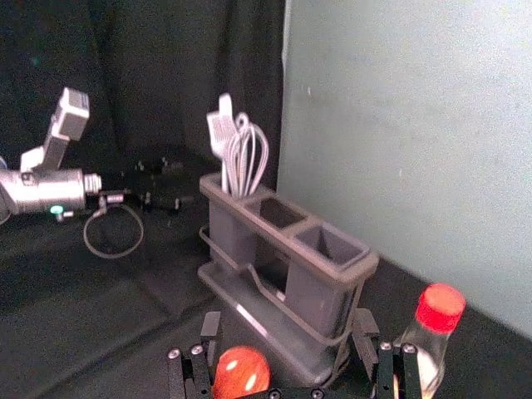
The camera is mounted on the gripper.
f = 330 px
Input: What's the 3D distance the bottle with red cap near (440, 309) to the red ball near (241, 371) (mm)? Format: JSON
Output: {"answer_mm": 202}
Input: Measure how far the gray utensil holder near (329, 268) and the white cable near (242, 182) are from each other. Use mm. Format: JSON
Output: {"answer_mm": 164}
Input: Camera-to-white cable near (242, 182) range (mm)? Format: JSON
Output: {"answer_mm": 402}
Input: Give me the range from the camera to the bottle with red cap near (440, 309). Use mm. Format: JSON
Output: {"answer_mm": 243}
